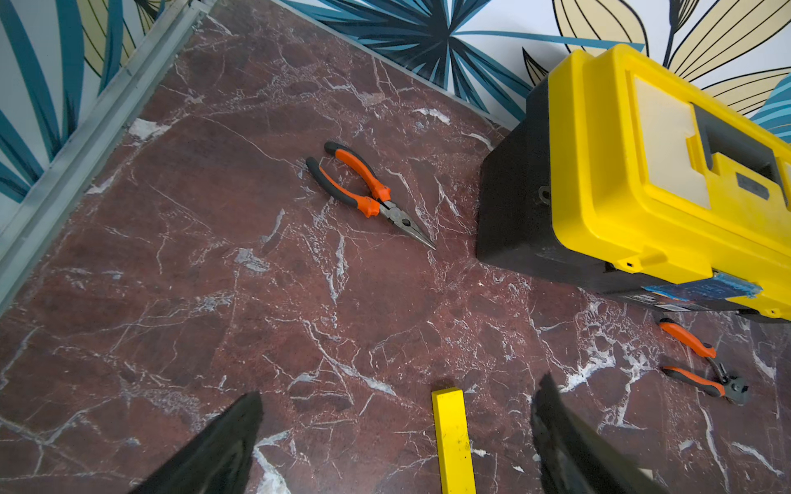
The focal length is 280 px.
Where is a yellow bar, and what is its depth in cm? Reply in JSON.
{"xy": [457, 477], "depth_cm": 26.4}
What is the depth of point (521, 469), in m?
0.302
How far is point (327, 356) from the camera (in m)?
0.266
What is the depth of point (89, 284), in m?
0.223
